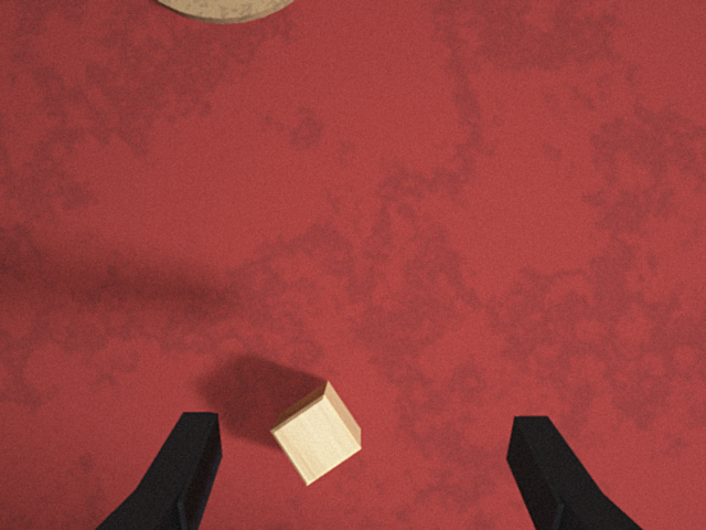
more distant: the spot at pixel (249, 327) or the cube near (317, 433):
the spot at pixel (249, 327)
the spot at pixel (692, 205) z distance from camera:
7.2 inches
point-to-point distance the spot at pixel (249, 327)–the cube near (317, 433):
2.0 inches
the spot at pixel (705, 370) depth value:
7.1 inches
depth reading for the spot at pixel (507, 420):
7.1 inches
